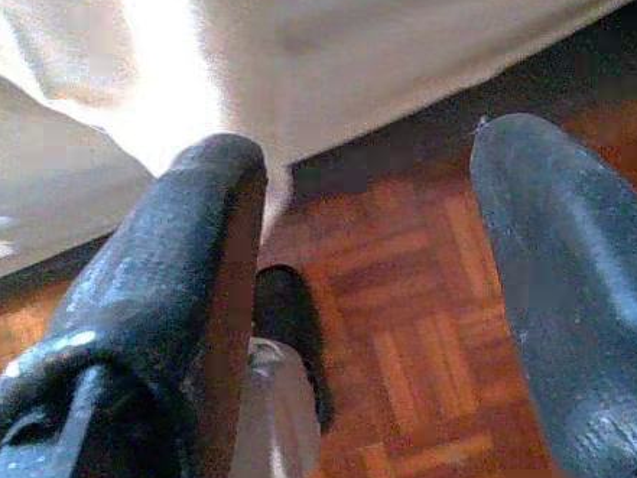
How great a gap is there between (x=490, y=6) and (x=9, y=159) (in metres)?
0.205

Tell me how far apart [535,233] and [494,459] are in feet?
2.243

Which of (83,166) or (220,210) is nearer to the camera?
(220,210)

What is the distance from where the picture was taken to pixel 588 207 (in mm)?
63

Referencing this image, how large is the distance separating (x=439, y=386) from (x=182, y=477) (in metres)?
0.650

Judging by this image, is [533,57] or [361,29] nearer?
[361,29]

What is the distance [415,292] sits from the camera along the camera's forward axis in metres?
0.661

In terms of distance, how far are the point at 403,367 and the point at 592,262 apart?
2.096ft

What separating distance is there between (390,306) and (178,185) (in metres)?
0.607

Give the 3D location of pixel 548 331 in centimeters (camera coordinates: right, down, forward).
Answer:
(2.8, 1.1, 6.8)

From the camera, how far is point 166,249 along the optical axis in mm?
63

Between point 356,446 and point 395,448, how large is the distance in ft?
0.154

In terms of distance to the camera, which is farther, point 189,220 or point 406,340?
point 406,340

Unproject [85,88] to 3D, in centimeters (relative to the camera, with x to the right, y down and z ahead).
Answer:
(-6.6, -4.3, 17.0)

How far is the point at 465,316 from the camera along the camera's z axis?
0.659m

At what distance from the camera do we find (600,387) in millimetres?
58

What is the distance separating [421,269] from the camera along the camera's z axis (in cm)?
66.2

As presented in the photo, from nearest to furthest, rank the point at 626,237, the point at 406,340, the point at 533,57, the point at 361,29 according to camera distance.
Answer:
1. the point at 626,237
2. the point at 361,29
3. the point at 533,57
4. the point at 406,340

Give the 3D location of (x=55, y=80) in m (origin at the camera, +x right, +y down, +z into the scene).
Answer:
(-0.072, -0.044, 0.164)

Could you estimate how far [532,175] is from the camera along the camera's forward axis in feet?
0.244

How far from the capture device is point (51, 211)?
293mm

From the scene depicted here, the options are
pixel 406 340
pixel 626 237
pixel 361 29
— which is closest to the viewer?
pixel 626 237

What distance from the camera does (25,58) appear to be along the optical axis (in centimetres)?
15.4
